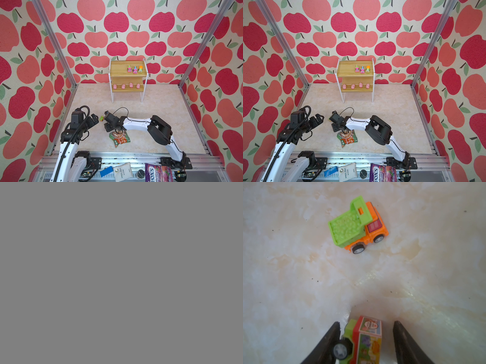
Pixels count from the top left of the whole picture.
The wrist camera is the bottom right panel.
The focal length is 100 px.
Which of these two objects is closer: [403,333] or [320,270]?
[403,333]

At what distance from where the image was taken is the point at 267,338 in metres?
0.140

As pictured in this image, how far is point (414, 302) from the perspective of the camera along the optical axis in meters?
0.097

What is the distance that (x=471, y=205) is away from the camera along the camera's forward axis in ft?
0.288

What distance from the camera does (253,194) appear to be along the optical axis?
16.2cm

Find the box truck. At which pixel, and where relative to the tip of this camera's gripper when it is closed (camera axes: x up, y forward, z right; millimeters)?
(366,339), offset (-1, -16, 1)

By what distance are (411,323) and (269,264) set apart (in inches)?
7.59

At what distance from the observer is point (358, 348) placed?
0.264 feet

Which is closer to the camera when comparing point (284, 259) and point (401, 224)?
point (401, 224)

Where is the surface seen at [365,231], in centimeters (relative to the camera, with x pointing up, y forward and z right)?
(3.5, 9.0, 0.1)

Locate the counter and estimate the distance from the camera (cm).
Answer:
(282, 276), 13.9 cm

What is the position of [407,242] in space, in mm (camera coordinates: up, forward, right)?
(29, 101, 43)

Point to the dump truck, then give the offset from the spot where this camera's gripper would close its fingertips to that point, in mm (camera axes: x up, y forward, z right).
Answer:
(356, 227), offset (82, -11, -8)

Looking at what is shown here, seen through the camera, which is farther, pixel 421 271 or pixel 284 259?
pixel 284 259

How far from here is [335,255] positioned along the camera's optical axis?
0.395ft

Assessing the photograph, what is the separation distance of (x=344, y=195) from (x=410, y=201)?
0.253 feet

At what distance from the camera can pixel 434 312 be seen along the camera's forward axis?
92 millimetres

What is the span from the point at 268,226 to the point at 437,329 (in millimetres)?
242

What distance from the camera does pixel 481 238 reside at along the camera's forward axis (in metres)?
0.085

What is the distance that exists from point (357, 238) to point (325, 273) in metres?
0.059
